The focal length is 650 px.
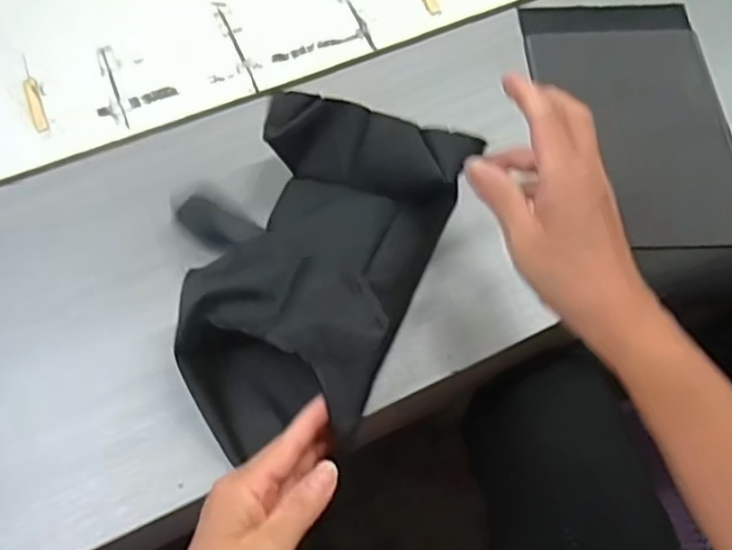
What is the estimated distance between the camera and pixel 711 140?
562 millimetres

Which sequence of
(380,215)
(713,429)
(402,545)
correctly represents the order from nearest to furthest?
(713,429)
(380,215)
(402,545)

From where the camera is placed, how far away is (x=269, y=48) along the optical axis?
1.901 feet

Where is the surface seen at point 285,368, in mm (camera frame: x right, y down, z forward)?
(-58, 66, 446)

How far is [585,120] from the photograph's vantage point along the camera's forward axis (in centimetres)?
39.7

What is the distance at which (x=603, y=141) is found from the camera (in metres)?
0.595

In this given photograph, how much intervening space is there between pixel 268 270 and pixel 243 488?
0.474 feet

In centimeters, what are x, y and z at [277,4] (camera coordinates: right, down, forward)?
(-8.4, -24.9, 60.5)

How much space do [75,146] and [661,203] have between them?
49.2cm

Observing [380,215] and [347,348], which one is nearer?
[347,348]

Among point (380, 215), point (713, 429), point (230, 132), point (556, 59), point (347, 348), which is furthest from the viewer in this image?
point (556, 59)

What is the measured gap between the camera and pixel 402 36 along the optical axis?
59.5 centimetres

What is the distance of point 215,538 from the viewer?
33.4cm

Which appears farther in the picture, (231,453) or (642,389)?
(231,453)

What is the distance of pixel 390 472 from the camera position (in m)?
1.099

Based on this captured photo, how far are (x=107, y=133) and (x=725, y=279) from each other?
1.684ft

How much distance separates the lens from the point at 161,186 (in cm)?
49.3

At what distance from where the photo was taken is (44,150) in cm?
52.3

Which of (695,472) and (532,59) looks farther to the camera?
(532,59)

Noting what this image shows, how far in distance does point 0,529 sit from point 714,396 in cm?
43.3

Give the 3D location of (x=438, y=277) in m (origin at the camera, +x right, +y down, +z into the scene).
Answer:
(0.052, 0.003, 0.494)

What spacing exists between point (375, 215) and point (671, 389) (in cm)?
20.6

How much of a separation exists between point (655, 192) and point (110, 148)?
1.504 ft
